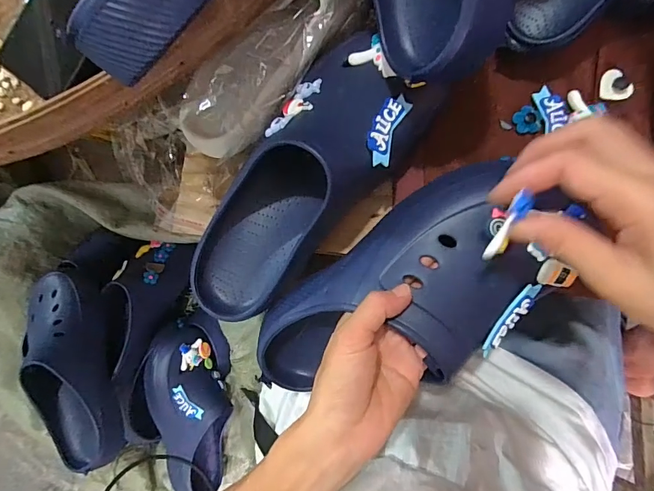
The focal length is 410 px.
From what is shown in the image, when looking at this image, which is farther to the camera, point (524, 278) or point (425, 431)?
point (425, 431)

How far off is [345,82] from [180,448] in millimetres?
625

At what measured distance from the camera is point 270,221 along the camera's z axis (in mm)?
383

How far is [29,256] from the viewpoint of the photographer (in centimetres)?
80.2

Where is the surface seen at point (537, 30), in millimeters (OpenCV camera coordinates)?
(184, -187, 356)

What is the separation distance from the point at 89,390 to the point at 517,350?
24.22 inches

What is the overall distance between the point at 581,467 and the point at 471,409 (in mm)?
145

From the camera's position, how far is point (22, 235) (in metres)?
0.793

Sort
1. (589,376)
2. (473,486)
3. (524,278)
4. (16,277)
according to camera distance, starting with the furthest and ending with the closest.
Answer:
(16,277) → (589,376) → (473,486) → (524,278)

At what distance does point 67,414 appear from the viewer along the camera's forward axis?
0.636 metres

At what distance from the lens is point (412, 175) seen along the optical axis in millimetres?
382

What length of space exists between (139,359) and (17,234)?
35.2 centimetres

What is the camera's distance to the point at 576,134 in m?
0.212

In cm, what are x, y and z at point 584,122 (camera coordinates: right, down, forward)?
(13.5, -6.5, 21.4)

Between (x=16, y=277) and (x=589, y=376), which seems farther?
(x=16, y=277)

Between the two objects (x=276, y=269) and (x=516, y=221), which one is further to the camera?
(x=276, y=269)

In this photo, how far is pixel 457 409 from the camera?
15.94 inches

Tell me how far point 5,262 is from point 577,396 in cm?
95.7

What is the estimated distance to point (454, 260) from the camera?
0.963ft

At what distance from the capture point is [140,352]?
0.727 metres

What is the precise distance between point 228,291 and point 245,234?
0.056 meters

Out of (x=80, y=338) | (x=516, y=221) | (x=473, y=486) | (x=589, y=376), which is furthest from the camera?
(x=80, y=338)

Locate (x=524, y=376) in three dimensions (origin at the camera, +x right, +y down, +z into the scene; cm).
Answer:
(22.2, 14.7, 45.9)
